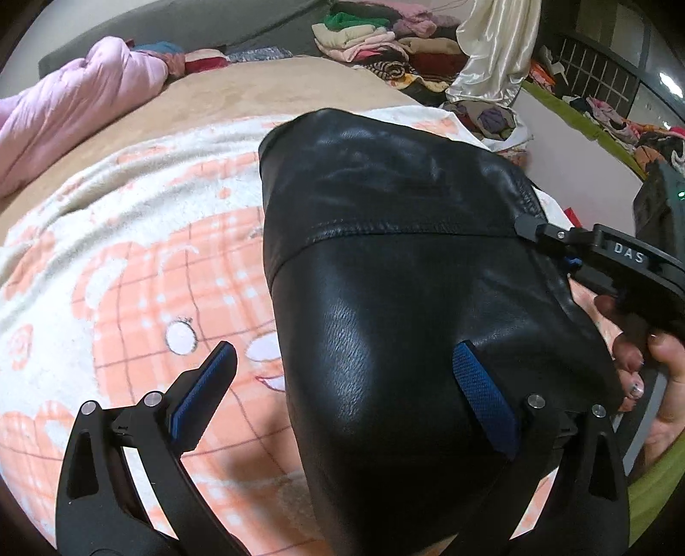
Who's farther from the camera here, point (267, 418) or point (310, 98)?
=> Point (310, 98).
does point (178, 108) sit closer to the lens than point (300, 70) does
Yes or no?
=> Yes.
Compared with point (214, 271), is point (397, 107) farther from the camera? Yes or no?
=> Yes.
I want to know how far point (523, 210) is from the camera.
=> 156 mm.
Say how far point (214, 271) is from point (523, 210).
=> 251 mm.
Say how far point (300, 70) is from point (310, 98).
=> 484 mm.
